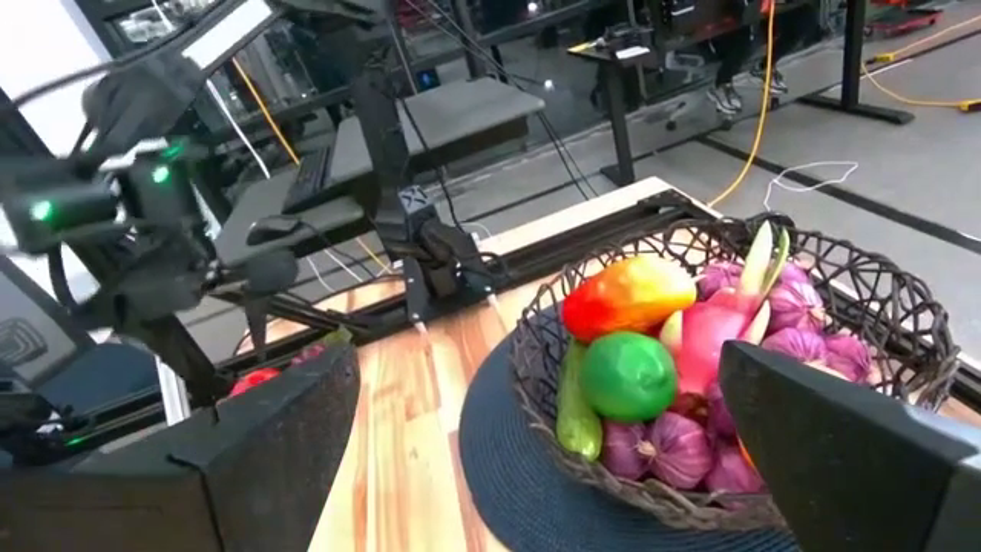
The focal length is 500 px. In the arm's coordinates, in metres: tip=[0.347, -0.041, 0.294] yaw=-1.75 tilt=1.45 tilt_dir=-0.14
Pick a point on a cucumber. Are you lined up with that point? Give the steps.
Cucumber: at (575, 405)
Spot straight below the gripper: below the picture
Error right in the picture ≈ -0.011 m
Error up in the picture ≈ 0.203 m
Picture right, in the arm's axes = (cos(yaw), sin(yaw)) = (cos(-1.75), sin(-1.75)) = (-0.178, -0.984)
Picture up, in the arm's axes = (-sin(yaw), cos(yaw)) = (0.984, -0.178)
Move = error right × picture right + error up × picture up = -0.011 × (-0.178, -0.984) + 0.203 × (0.984, -0.178) = (0.202, -0.025) m
New position = tip + move = (0.347, -0.041) + (0.202, -0.025) = (0.549, -0.066) m
Length of the move = √(0.202² + (-0.025)²) = 0.204 m
Lined up (within 0.02 m)? 0.204 ≥ 0.02, so no
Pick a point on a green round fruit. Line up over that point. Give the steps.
Green round fruit: at (629, 376)
Spot straight below the gripper: below the picture
Error right in the picture ≈ 0.031 m
Error up in the picture ≈ 0.182 m
Picture right, in the arm's axes = (cos(yaw), sin(yaw)) = (cos(-1.75), sin(-1.75)) = (-0.178, -0.984)
Picture up, in the arm's axes = (-sin(yaw), cos(yaw)) = (0.984, -0.178)
Move = error right × picture right + error up × picture up = 0.031 × (-0.178, -0.984) + 0.182 × (0.984, -0.178) = (0.174, -0.063) m
New position = tip + move = (0.347, -0.041) + (0.174, -0.063) = (0.521, -0.104) m
Length of the move = √(0.174² + (-0.063)²) = 0.185 m
Lined up already (within 0.02 m)? 0.185 ≥ 0.02, so no
